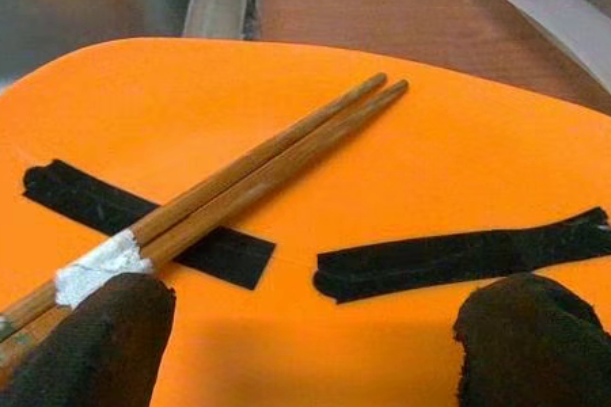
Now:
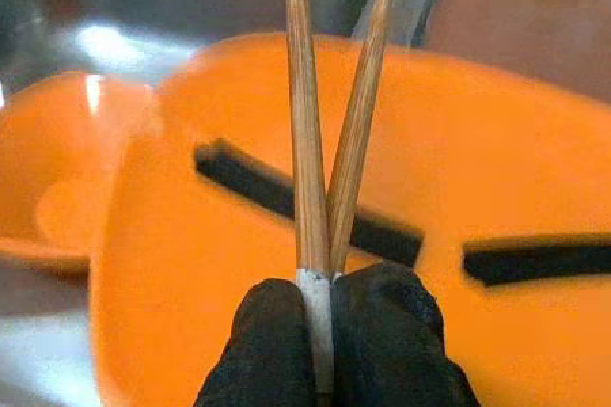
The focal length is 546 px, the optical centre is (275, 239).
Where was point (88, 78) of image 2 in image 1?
out of view
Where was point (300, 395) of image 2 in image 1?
on the gripper
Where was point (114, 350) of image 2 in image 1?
out of view
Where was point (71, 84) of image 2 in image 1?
out of view
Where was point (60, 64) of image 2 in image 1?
out of view
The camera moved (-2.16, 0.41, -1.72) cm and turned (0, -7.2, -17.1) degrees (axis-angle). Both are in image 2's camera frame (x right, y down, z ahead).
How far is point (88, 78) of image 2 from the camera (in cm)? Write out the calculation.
Same point in image 1: out of view, so can't triangulate
Depth ≈ 43.9 cm
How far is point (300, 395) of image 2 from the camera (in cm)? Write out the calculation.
Same point in image 1: it moves with the camera, so can't triangulate
Depth ≈ 6.5 cm
